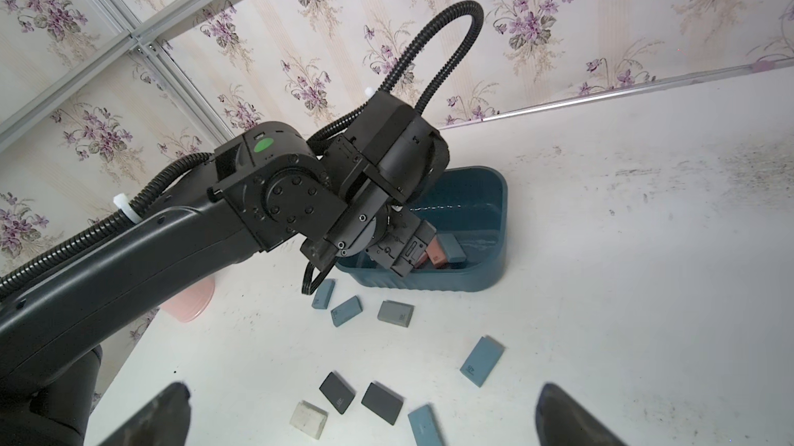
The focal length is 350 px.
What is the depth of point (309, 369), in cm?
48.1
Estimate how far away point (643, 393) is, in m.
0.31
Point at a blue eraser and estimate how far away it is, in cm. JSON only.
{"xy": [488, 350], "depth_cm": 38.3}
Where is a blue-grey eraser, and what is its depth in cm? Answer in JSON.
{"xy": [348, 309], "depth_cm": 50.5}
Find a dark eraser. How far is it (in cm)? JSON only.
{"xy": [378, 401], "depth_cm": 40.3}
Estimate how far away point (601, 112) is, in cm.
52.9
